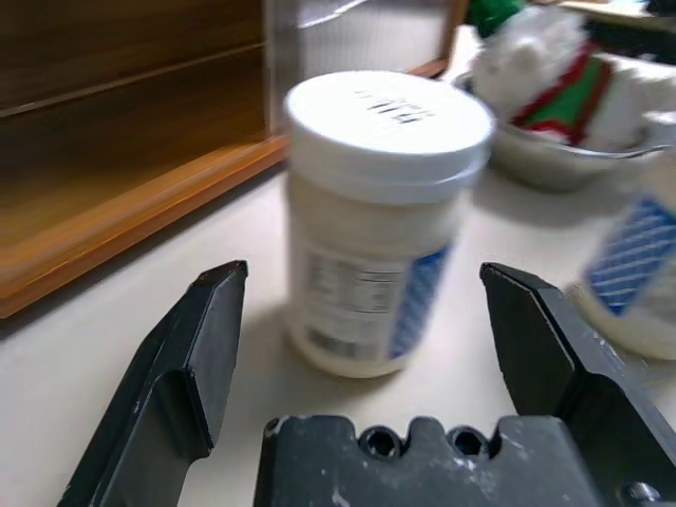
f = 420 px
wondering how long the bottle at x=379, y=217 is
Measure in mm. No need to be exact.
Somewhere around 108 millimetres.
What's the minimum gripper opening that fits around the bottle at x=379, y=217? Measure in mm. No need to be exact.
52 millimetres
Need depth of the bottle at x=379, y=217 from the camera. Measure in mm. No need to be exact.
The camera is 113 millimetres from the bottle at x=379, y=217.
